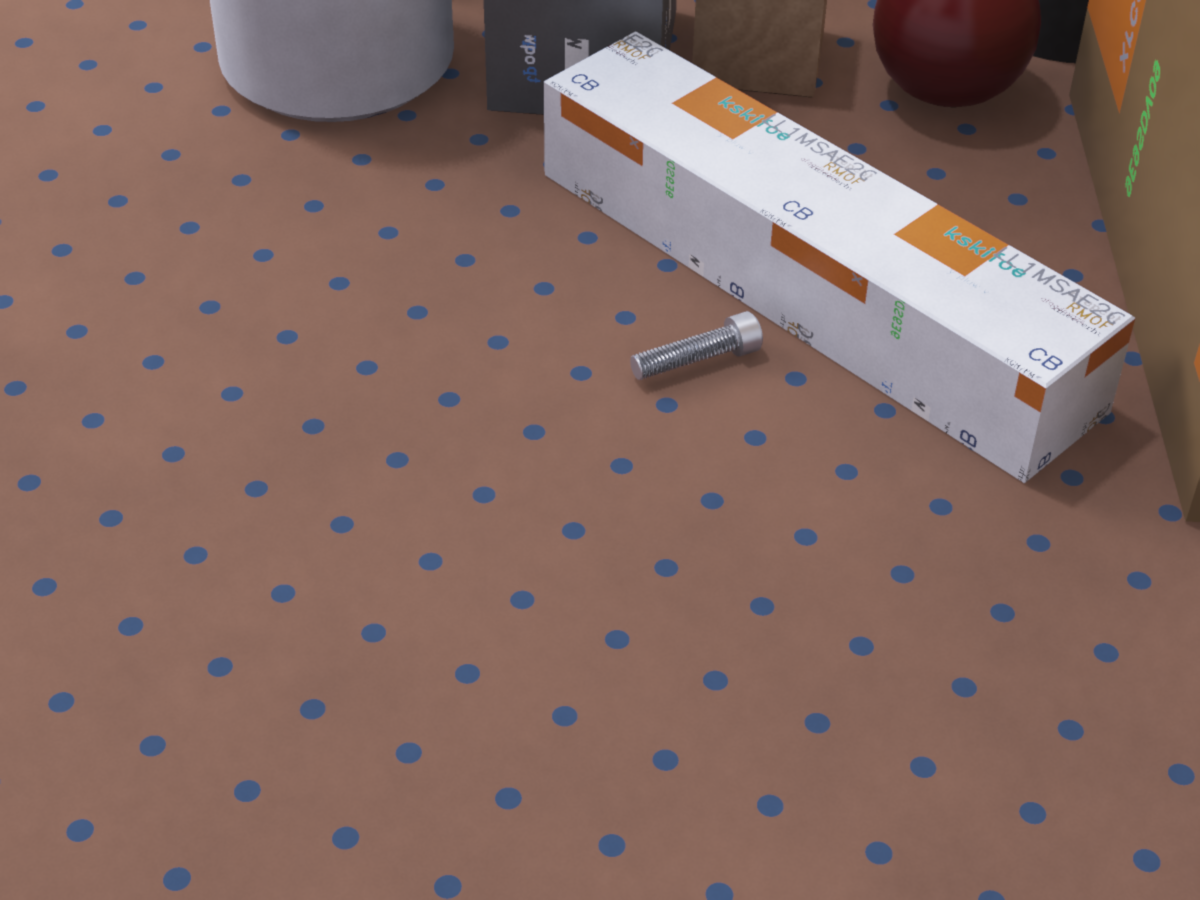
> Find the depth of the bolt at [701, 347].
1. 47.4 inches
2. 11.9 inches
3. 94.4 inches
4. 23.8 inches
4.
> What is the distance between the camera and the box at [838, 253]?
1. 23.1 inches
2. 15.2 inches
1.
> Guess how far point [929, 480] is from the lens.
1. 90.7 inches
2. 45.4 inches
3. 11.4 inches
4. 22.7 inches
4.
> What distance is point [481, 399] from the camera at?
1. 5.7 inches
2. 23.6 inches
3. 11.6 inches
2.
